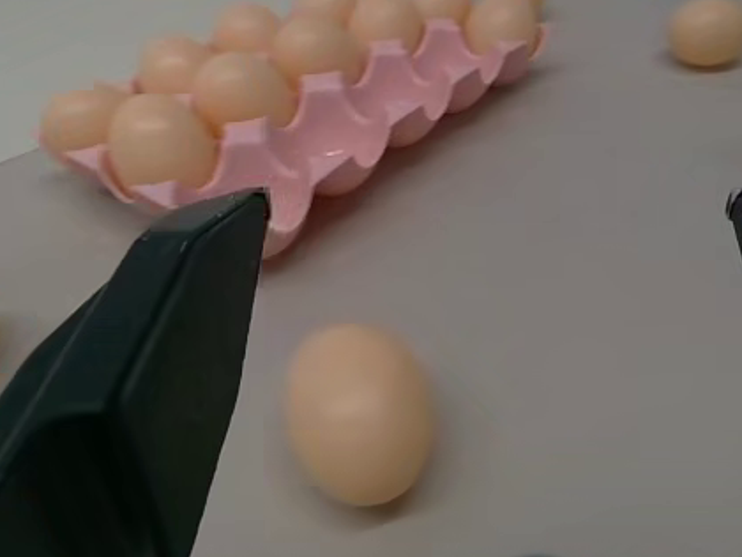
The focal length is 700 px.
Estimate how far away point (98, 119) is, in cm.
27.9
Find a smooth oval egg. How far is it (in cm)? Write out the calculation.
Position in the image: (159, 144)
Opposite edges: (108, 139), (216, 142)
Apparent size = sqrt((216 - 108)^2 + (142 - 139)^2) = 108 px
Real size ≈ 3.9 cm
Depth = focal length * real size / apparent size = 700 * 3.9 / 108 = 25.3 cm
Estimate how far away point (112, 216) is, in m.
0.288
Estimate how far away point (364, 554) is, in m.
0.164
